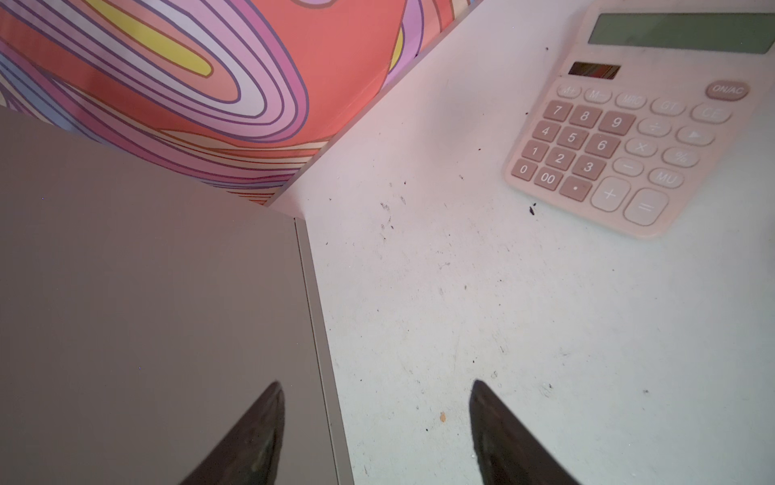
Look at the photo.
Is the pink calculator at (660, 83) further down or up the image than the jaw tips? up
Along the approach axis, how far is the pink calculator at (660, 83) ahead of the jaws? approx. 6.1 inches
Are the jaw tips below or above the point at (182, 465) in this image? above
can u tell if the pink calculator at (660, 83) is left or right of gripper right
